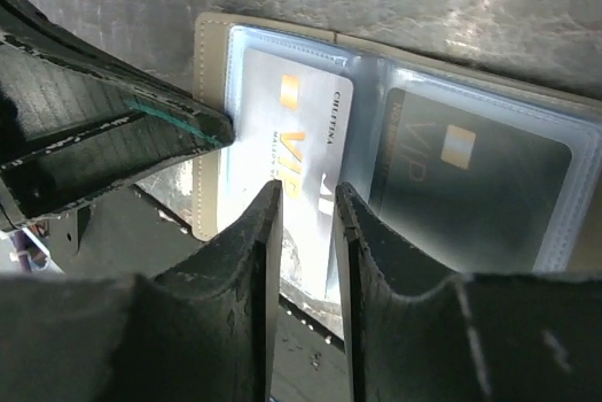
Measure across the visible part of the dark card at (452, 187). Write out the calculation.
Physical size ≈ 5.3 cm
Endpoints: (376, 162), (549, 220)
Apparent size = √((549 - 376)² + (220 - 162)²) = 182 px
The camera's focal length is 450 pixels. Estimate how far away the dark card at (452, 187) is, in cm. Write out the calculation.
Depth = focal length · physical size / apparent size = 450 · 5.3 / 182 = 13.1 cm
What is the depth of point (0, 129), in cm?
15.3
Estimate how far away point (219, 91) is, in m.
0.18
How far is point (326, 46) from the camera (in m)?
0.15
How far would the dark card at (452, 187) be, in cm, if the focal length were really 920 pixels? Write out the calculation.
Depth = focal length · physical size / apparent size = 920 · 5.3 / 182 = 26.8 cm
